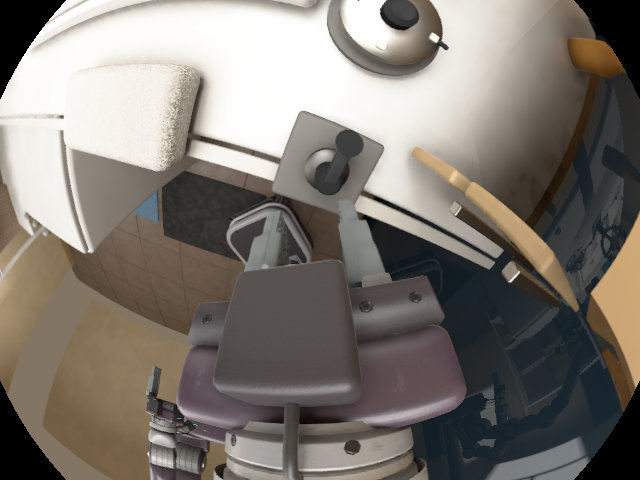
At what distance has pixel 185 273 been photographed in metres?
1.619

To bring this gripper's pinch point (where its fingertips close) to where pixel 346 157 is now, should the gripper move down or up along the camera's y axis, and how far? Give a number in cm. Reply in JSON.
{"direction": "up", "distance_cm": 6.1}

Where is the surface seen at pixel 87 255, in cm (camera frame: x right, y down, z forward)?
(-296.7, 19.8, 148.8)

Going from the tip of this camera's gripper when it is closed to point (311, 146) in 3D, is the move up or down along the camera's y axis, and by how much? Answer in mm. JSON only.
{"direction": "up", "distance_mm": 92}

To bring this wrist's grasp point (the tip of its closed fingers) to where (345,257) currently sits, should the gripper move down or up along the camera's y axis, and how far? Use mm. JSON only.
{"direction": "down", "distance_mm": 23}

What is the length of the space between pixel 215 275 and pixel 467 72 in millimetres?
1897

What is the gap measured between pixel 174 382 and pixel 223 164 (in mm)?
3576

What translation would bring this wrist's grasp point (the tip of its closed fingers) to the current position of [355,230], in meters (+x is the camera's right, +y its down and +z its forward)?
(0.025, 0.009, -0.042)

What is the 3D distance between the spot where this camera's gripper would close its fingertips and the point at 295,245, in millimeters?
989

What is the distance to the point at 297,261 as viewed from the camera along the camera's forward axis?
1178 millimetres

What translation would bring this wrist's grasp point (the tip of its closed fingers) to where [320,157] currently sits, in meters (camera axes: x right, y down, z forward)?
(0.006, -0.076, 0.062)

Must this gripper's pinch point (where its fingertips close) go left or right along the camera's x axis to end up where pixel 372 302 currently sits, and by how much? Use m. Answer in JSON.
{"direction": "right", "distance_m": 0.024}

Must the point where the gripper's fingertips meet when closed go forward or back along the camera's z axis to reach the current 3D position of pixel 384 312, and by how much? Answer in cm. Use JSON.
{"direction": "back", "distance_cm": 9.4}

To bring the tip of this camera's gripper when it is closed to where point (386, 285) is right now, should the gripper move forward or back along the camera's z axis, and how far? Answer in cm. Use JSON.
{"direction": "back", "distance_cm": 8.5}

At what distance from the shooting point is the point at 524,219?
0.991 feet

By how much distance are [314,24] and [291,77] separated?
0.073 metres

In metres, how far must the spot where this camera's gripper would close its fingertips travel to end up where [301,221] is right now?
1.186

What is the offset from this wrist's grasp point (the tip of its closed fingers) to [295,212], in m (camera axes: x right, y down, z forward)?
(-0.134, -0.142, 1.030)

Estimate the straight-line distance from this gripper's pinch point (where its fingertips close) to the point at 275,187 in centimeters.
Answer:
11.9

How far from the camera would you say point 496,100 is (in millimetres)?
178
